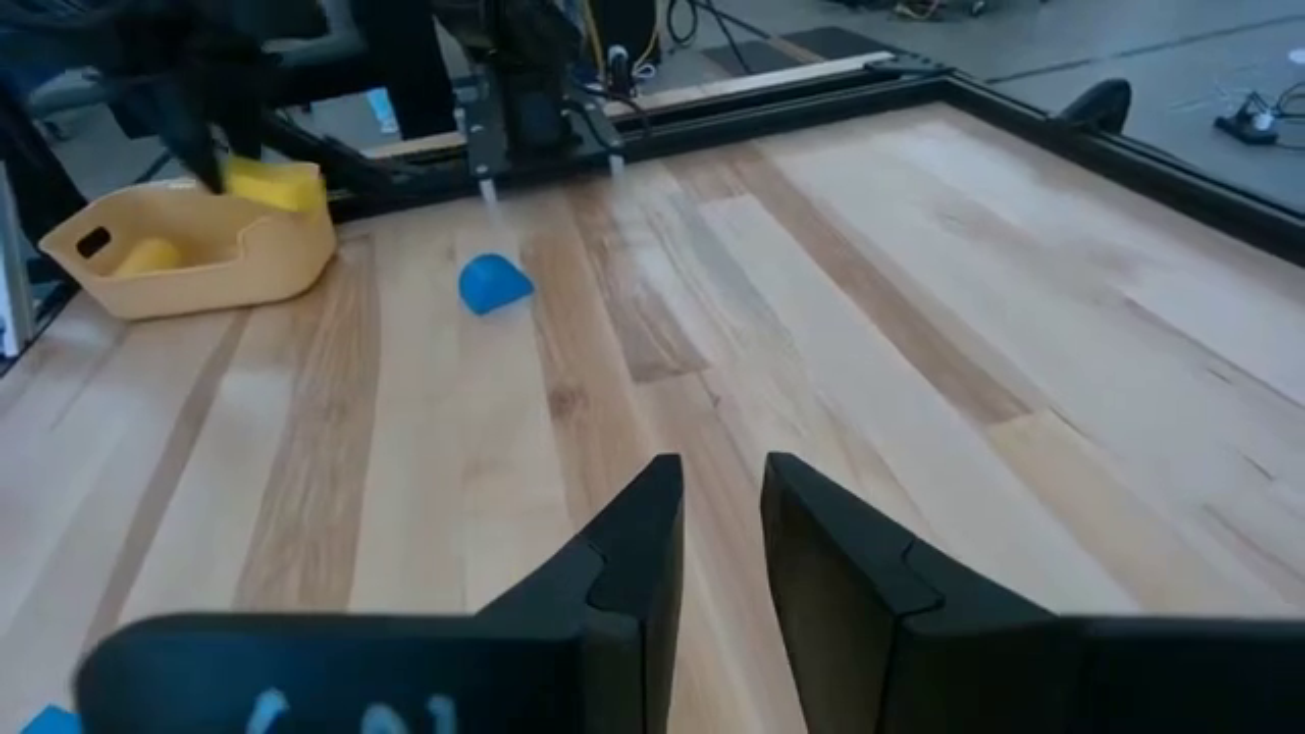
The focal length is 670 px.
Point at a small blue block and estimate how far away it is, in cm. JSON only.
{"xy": [496, 284], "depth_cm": 40.1}
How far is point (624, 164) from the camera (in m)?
0.566
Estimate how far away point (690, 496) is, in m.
0.276
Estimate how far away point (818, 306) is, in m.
0.371
